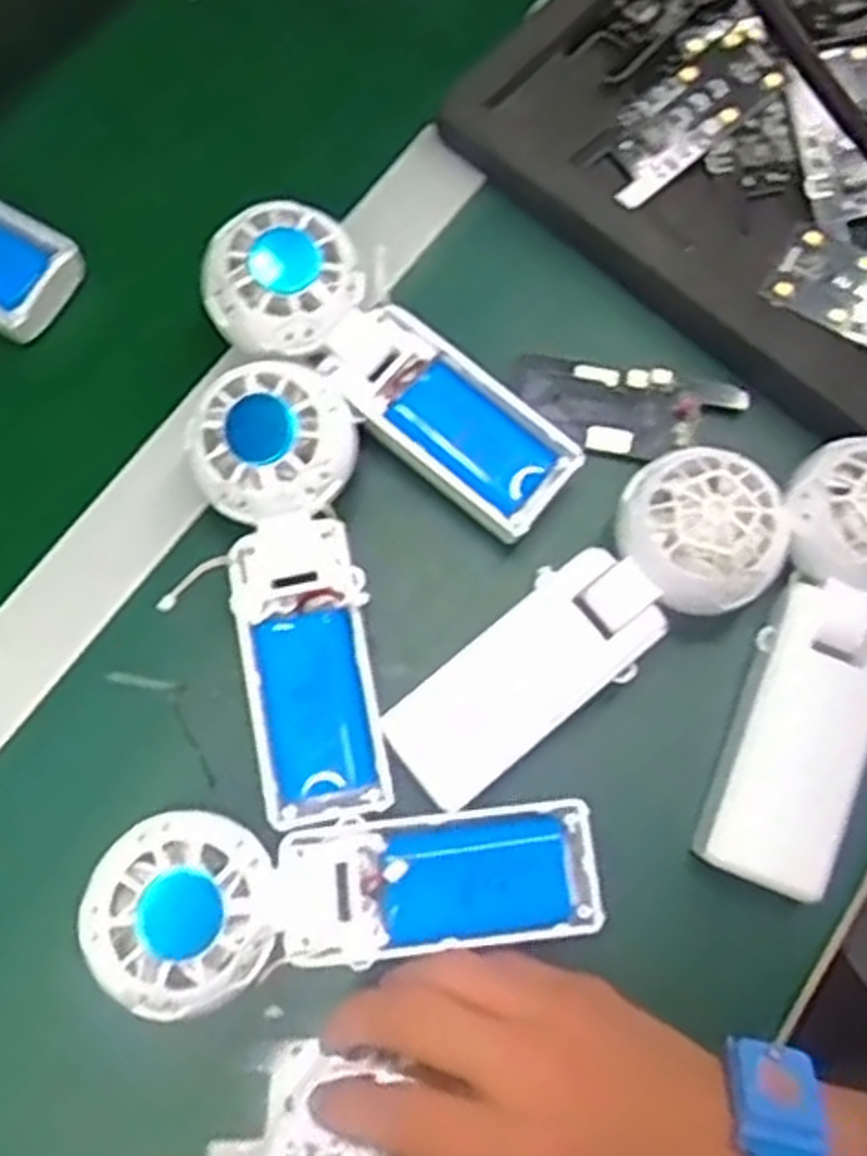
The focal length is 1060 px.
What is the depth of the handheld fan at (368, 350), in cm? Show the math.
Endpoints: (216, 231), (550, 502)
Actual size ~ 17.8 cm
Size in pixels = sqrt((550 - 216)**2 + (502 - 231)**2) = 430 px
Distance from the camera = focal length * actual size / size in pixels = 1060 * 17.8 / 430 = 43.9 cm
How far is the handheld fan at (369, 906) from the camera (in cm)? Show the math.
Endpoints: (76, 941), (592, 833)
Actual size ~ 18.2 cm
Size in pixels = sqrt((592 - 76)**2 + (941 - 833)**2) = 527 px
Distance from the camera = focal length * actual size / size in pixels = 1060 * 18.2 / 527 = 36.6 cm
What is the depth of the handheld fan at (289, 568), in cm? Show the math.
Endpoints: (256, 361), (342, 818)
Actual size ~ 17.9 cm
Size in pixels = sqrt((342 - 256)**2 + (818 - 361)**2) = 465 px
Distance from the camera = focal length * actual size / size in pixels = 1060 * 17.9 / 465 = 40.8 cm
